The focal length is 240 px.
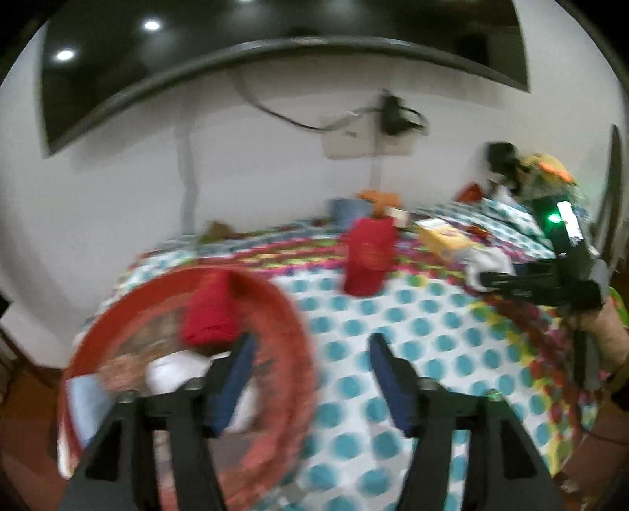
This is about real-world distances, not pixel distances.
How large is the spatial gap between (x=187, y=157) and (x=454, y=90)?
0.540 m

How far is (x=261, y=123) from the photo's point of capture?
0.346m

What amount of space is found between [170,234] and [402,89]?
540mm

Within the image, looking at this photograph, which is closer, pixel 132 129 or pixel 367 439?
pixel 367 439

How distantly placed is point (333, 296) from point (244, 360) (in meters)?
0.207

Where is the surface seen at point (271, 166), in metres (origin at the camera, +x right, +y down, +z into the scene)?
(-0.069, -0.186, 0.395)

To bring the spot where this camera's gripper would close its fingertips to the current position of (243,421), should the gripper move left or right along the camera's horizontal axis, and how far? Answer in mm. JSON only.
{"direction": "left", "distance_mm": 54}

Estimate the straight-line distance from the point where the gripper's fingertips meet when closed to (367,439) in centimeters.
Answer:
11.5

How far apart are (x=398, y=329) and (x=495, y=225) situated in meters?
0.362

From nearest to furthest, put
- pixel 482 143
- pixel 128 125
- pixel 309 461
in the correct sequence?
pixel 309 461
pixel 128 125
pixel 482 143

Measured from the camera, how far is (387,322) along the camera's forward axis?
10.00 inches

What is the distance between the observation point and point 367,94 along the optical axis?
1.091ft

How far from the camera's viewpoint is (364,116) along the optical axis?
0.354 meters

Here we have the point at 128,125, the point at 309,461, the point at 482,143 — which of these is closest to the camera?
the point at 309,461

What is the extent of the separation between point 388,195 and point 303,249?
7.44 inches

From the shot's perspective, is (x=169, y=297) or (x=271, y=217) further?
(x=271, y=217)

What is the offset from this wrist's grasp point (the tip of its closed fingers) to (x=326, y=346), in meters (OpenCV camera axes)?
(0.017, 0.043, 0.109)

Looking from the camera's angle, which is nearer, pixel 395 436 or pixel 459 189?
pixel 395 436

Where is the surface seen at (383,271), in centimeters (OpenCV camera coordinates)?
(8.5, 0.0, 27.5)

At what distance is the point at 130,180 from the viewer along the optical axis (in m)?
0.351

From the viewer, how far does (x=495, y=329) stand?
0.215 m

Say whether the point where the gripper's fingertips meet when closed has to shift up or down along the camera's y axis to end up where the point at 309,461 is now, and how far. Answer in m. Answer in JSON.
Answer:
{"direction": "down", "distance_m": 0.116}

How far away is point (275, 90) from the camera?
313 millimetres

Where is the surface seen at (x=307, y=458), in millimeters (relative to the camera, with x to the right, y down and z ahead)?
(-2, 149, 151)

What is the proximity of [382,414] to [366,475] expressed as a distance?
5.7 cm

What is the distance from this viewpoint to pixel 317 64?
0.291 metres

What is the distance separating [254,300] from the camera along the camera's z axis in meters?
0.297
